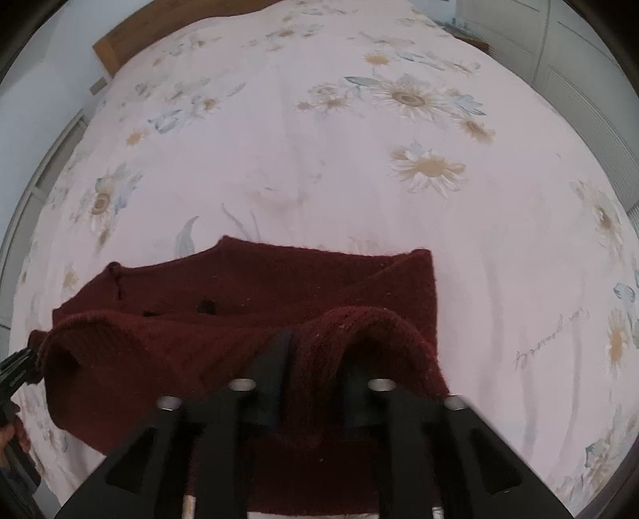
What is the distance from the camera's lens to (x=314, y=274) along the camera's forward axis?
19.6cm

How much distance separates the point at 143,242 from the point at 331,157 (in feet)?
0.830

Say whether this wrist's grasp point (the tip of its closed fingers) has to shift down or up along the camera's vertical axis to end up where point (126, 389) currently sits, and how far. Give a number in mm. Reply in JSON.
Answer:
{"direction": "down", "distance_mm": 87}

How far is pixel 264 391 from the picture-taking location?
0.253 ft

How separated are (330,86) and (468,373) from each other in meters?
0.438

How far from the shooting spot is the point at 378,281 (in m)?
0.176

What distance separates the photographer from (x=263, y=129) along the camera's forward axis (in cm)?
29.7

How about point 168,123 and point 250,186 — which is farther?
point 168,123

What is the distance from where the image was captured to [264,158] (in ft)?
0.893

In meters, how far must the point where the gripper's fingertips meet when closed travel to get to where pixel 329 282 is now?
0.070

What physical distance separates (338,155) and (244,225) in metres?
0.129

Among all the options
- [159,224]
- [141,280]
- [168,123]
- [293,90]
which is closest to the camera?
[141,280]

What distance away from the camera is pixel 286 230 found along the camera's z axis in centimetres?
22.8

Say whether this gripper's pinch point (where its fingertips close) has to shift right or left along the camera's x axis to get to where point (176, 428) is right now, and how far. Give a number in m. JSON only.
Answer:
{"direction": "left", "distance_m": 0.042}

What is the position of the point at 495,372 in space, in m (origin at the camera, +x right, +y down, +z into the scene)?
(0.151, 0.084, 0.154)

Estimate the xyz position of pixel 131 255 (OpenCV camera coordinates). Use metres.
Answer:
(-0.237, -0.021, 0.253)

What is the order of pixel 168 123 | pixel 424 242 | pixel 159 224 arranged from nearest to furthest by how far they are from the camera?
pixel 424 242
pixel 159 224
pixel 168 123

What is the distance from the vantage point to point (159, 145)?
0.348 meters

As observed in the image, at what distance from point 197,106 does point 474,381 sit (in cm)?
61.8

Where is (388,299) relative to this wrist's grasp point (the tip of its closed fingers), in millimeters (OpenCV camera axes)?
(50, -17, 38)

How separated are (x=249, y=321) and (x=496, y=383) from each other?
216mm

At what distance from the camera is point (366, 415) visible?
69 mm

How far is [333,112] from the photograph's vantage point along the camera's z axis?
0.290 metres

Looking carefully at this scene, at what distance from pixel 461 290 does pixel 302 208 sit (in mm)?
165

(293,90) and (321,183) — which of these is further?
(293,90)

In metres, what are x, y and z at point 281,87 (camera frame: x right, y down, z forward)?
(-0.061, -0.330, 0.347)

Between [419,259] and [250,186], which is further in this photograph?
[250,186]
